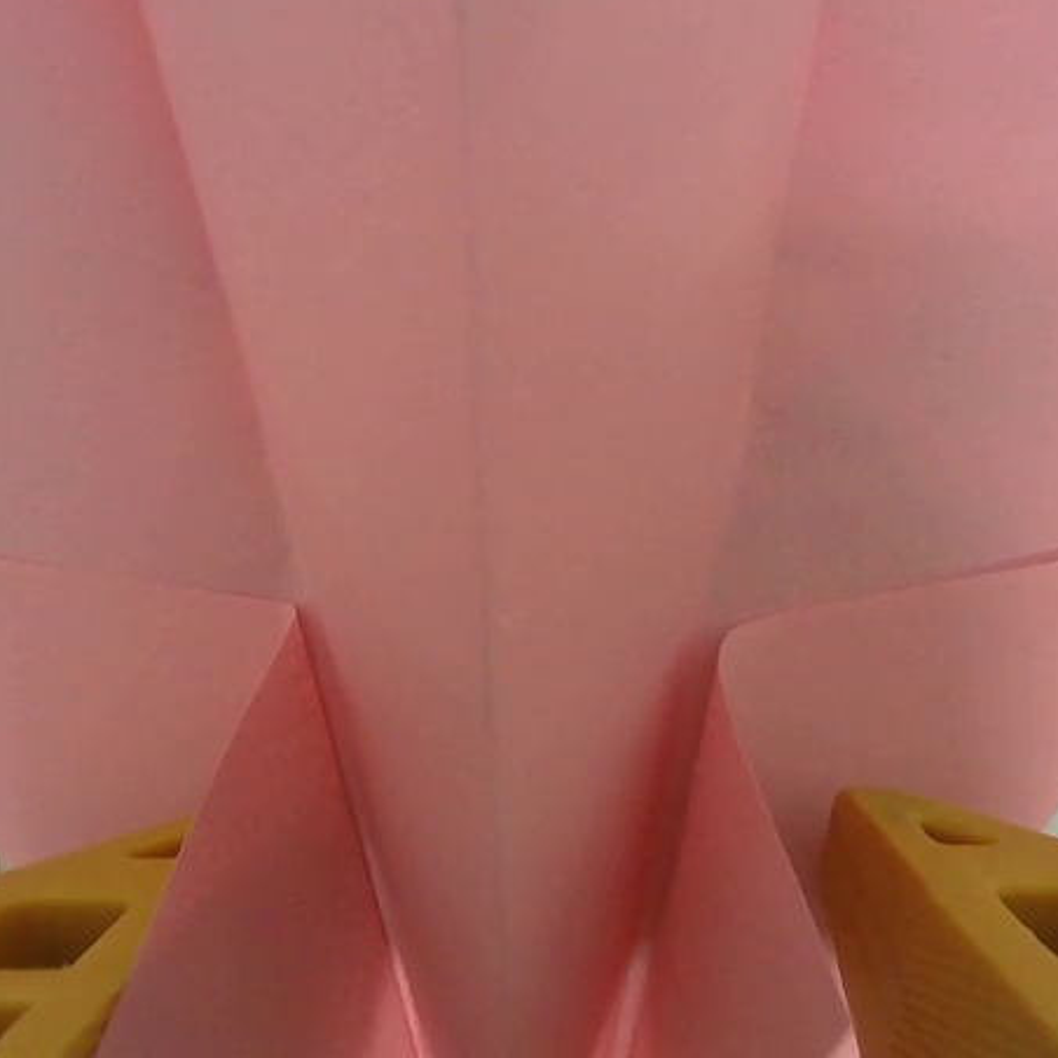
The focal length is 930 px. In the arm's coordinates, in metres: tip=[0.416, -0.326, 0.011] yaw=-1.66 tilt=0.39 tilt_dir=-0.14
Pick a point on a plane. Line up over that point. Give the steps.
Plane: at (504, 403)
Going straight down, the gripper lands at: (558, 839)
Gap right in the picture ≈ -0.004 m
Gap up in the picture ≈ 0.044 m
Picture right, in the arm's axes = (cos(yaw), sin(yaw)) = (cos(-1.66), sin(-1.66)) = (-0.089, -0.996)
Picture up, in the arm's axes = (-sin(yaw), cos(yaw)) = (0.996, -0.089)
Move = gap right * picture right + gap up * picture up = -0.004 * (-0.089, -0.996) + 0.044 * (0.996, -0.089) = (0.044, 0.000) m
New position = tip + move = (0.416, -0.326) + (0.044, 0.000) = (0.460, -0.326) m
Length of the move = sqrt(0.044^2 + 0.000^2) = 0.044 m
Already lined up (within 0.02 m)? 0.044 >= 0.02, so no
